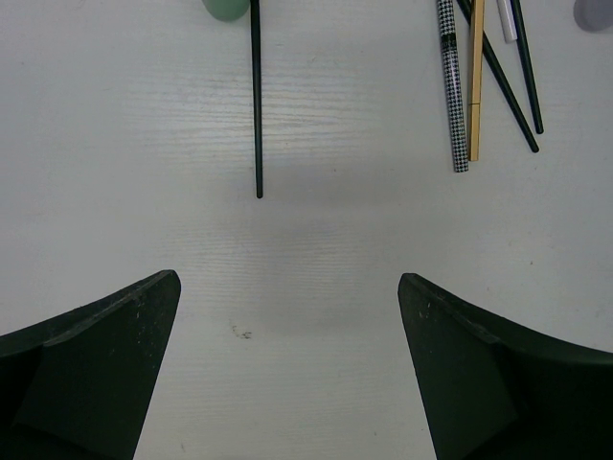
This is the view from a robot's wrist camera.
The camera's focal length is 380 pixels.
Q: Which way should the camera pan to bring the tan stick at (475, 76) to the centre of the view, right or left?
A: right
Q: If the arm swaps the places of the thin black pencil at (257, 105) and the tan stick at (475, 76), which way does the thin black pencil at (257, 105) travel in the image, left or right?
A: right
Q: Relative to the checkered pencil at (448, 87), does the gripper go away from or toward it when sliding slightly left in the camera's view?
A: away from
Q: If a cover slid in from the right edge of the image, would the checkered pencil at (448, 87) be hidden before or after the thin black pencil at (257, 105)?
A: before
